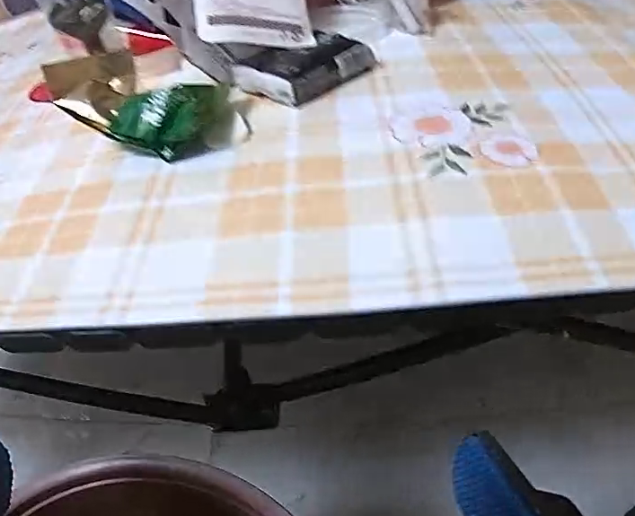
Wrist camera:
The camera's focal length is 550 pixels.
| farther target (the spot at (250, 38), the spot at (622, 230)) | The spot at (250, 38) |
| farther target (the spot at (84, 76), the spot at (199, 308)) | The spot at (84, 76) |
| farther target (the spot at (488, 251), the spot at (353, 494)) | The spot at (353, 494) |
